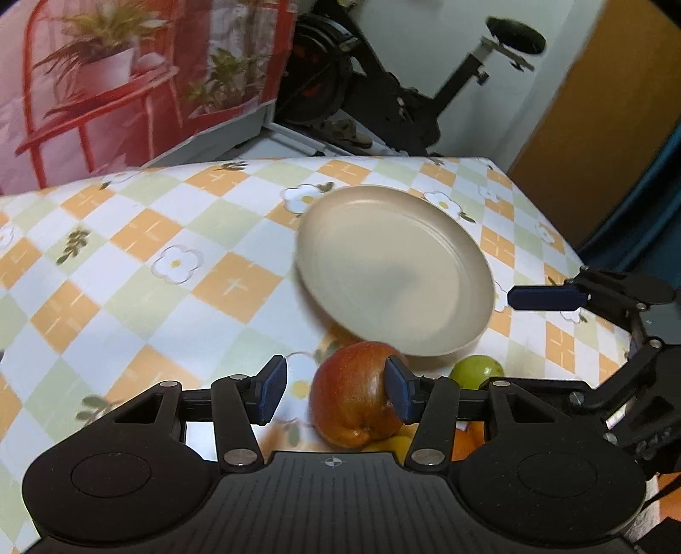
### How far does the plate seen at <395, 272> lie from the point of view of this shot?
about 0.298 m

### What depth would a depth sensor at the camera report for pixel <153, 129>?
about 0.668 m

### Can you tell me which is farther away, pixel <479, 237> or the red apple seen at <355, 401>?
pixel <479, 237>

### I'd like to know how much farther pixel <91, 200> is than pixel <292, 442> from where the camera is.
about 0.073 m

### Of pixel <202, 131> and pixel <396, 337>, which sits deeper in the scene?
pixel <202, 131>

### Pixel <331, 180> — depth?
about 0.370 m

### Quick check: how far is pixel <479, 237> from the red apple seen at <355, 401>?
about 0.310 m

